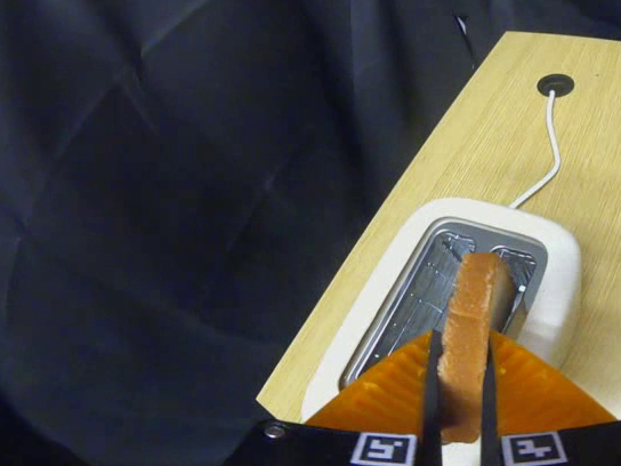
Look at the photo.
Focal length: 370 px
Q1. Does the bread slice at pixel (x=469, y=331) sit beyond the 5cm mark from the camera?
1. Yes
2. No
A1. 1.

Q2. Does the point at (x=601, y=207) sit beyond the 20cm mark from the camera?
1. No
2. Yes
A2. 2.

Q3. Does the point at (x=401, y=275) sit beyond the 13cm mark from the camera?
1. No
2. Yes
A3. 2.

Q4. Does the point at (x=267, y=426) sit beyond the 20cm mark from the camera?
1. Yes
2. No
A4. 2.

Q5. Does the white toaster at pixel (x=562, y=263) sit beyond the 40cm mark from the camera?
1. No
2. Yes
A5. 1.

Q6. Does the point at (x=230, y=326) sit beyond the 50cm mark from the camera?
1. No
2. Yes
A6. 2.

